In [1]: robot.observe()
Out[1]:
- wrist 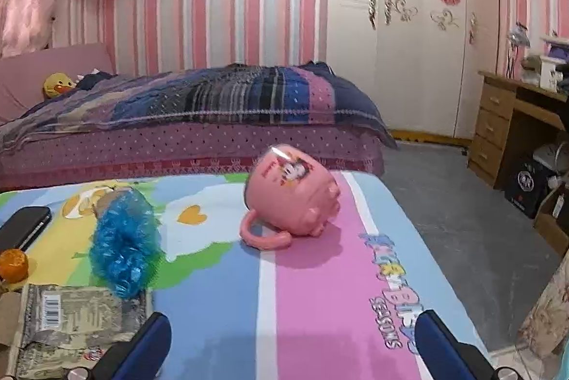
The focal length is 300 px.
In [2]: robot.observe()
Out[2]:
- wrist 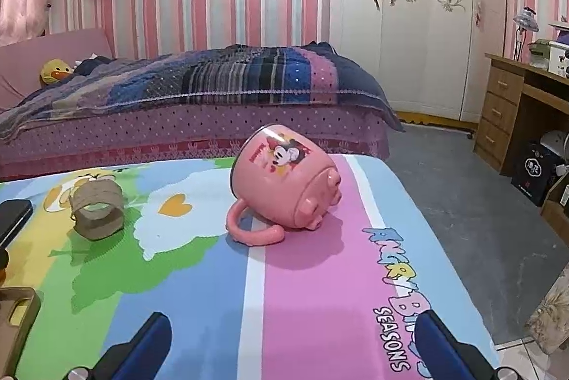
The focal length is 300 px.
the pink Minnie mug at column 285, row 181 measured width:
91 mm
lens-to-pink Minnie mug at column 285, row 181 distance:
219 mm
